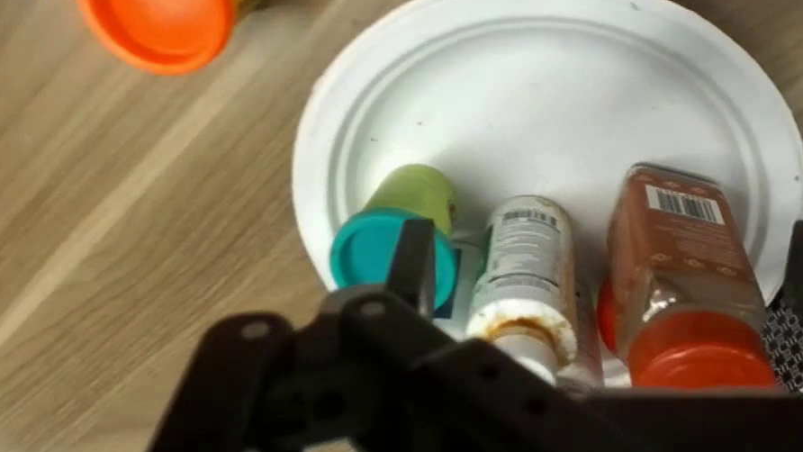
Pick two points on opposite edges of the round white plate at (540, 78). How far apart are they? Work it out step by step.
Actual size: about 20.1 cm
Opposite edges: (299, 126), (800, 141)
Size in the image = sqrt((800 - 299)^2 + (141 - 126)^2) = 501 px
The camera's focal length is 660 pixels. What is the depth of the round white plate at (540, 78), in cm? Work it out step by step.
Distance from the camera = focal length * actual size / size in the image = 660 * 20.1 / 501 = 26.5 cm
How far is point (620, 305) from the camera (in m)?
0.240
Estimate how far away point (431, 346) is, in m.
0.101
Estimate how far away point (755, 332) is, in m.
0.208
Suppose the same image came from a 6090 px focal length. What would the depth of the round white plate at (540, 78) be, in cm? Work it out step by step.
Distance from the camera = focal length * actual size / size in the image = 6090 * 20.1 / 501 = 244.3 cm
